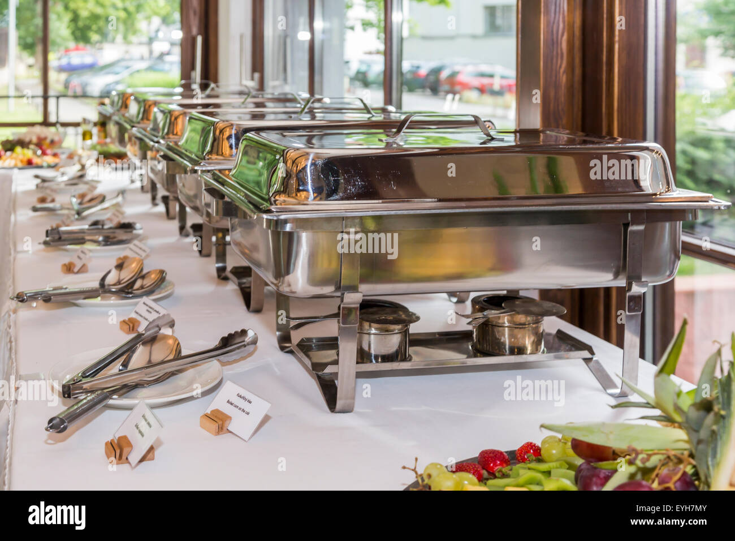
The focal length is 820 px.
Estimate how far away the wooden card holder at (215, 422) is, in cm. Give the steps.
Edges: (199, 421), (231, 421)
True size across the line of sight ≈ 4.1 cm
Size in pixels = 231 - 199 = 32 px
Depth = focal length × true size / size in pixels = 820 × 4.1 / 32 = 105.1 cm
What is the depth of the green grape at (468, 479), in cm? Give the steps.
Edges: (453, 474), (479, 485)
True size across the line of sight ≈ 2.7 cm
Size in pixels = √((479 - 453)² + (485 - 474)²) = 28 px
Depth = focal length × true size / size in pixels = 820 × 2.7 / 28 = 79.1 cm
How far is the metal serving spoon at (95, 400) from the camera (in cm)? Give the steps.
Edges: (47, 422), (181, 346)
True size across the line of sight ≈ 22.1 cm
Size in pixels = √((181 - 47)² + (422 - 346)²) = 154 px
Depth = focal length × true size / size in pixels = 820 × 22.1 / 154 = 117.7 cm
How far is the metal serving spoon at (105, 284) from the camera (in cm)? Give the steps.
Edges: (16, 301), (143, 260)
True size across the line of sight ≈ 28.5 cm
Size in pixels = √((143 - 16)² + (301 - 260)²) = 133 px
Depth = focal length × true size / size in pixels = 820 × 28.5 / 133 = 175.7 cm
